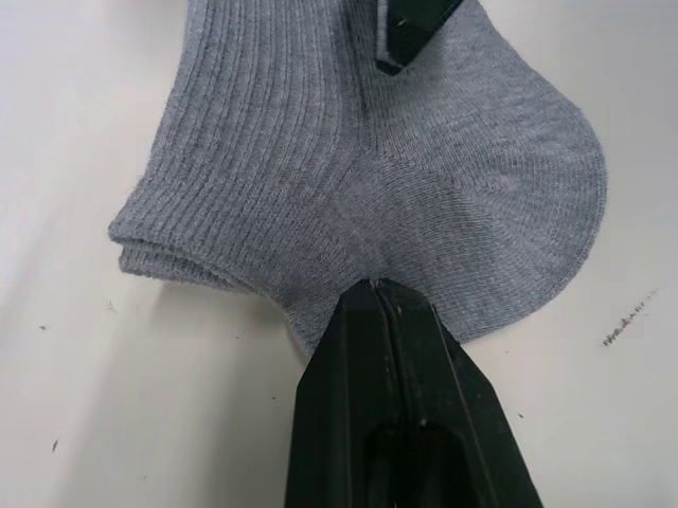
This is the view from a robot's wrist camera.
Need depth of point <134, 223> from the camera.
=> Its depth is about 7.9cm.
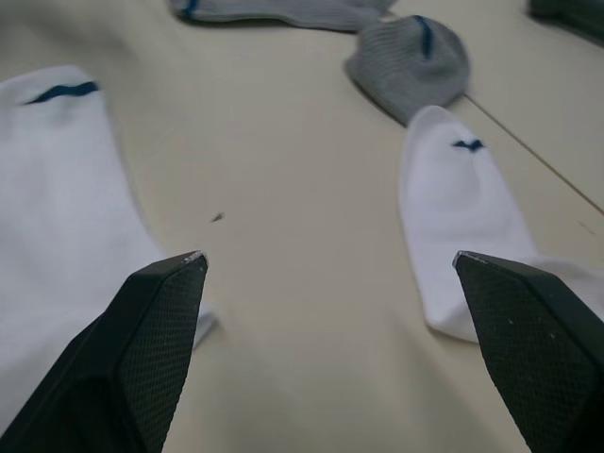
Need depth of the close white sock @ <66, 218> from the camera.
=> Its depth is about 17.3cm.
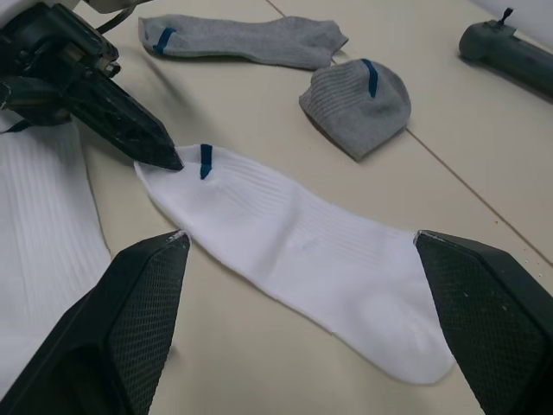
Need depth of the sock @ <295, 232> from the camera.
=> Its depth is about 21.7cm.
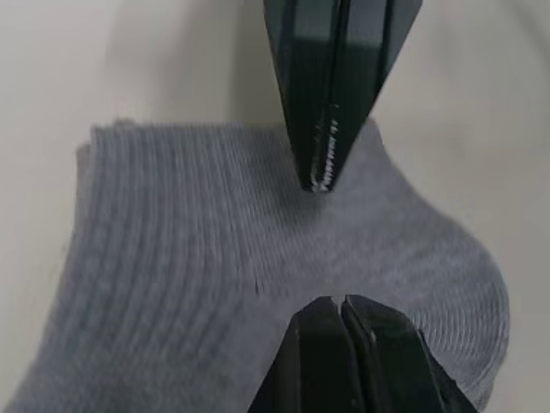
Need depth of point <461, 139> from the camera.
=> Its depth is about 17.1cm.
